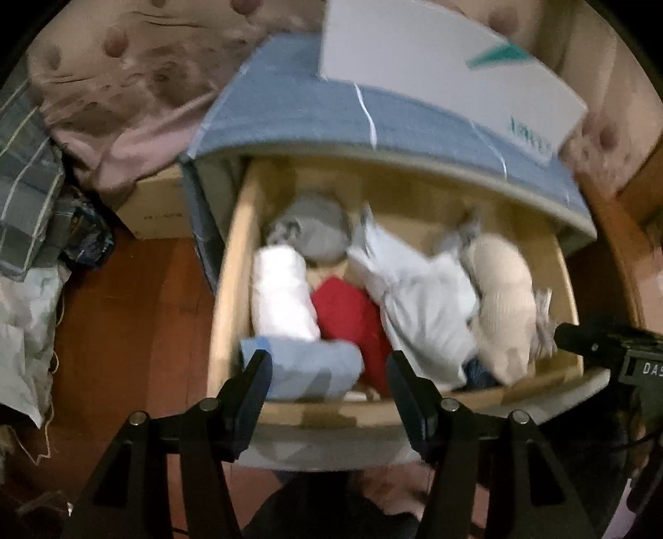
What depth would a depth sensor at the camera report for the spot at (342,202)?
around 313 millimetres
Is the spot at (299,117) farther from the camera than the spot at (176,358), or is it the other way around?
the spot at (176,358)
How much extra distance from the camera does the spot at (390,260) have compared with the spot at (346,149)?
around 53 millimetres
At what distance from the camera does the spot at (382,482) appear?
around 432 millimetres
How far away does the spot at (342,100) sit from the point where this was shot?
around 177 millimetres
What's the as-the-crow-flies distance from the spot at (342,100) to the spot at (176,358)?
around 577 millimetres
